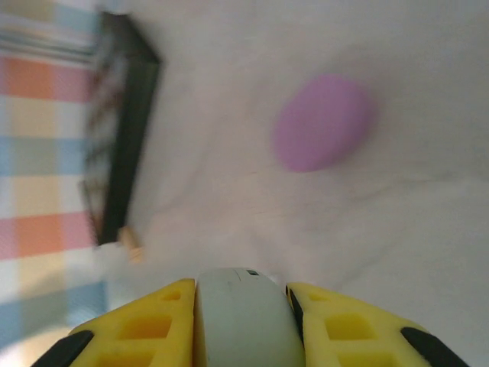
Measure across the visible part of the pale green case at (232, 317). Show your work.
True size ≈ 2.4 cm
Endpoints: (195, 317), (293, 317)
Apparent size = 293 − 195 = 98 px
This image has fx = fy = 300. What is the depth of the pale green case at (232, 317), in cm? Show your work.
Distance = focal length × true size ÷ apparent size = 300 × 2.4 ÷ 98 = 7.3 cm
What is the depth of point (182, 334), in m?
0.06
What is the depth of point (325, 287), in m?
0.19
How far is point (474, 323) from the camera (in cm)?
12.5
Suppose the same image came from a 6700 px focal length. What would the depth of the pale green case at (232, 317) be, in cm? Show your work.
Distance = focal length × true size ÷ apparent size = 6700 × 2.4 ÷ 98 = 164.1 cm
